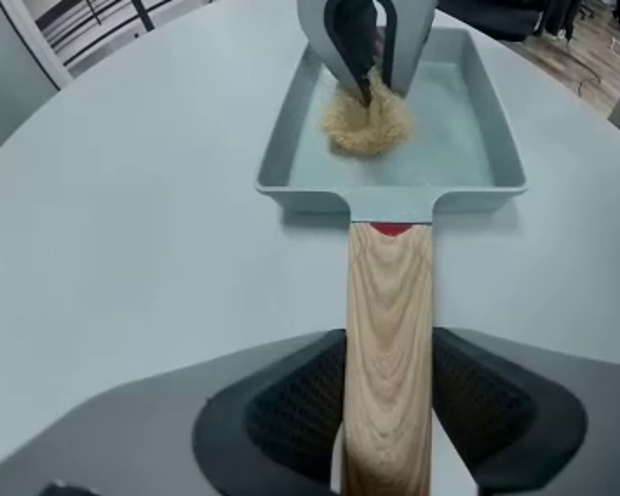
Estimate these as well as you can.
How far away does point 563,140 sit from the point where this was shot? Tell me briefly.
The camera is separated from point 563,140 by 0.144 m.
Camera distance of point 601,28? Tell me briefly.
The distance from the camera to point 601,28 is 0.938 m.
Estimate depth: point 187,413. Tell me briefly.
The distance between the lens and point 187,413 is 0.157 m.
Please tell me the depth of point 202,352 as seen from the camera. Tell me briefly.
The z-distance from the camera to point 202,352 is 0.163 m.
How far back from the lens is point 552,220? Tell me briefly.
The photo places point 552,220 at a depth of 0.130 m.
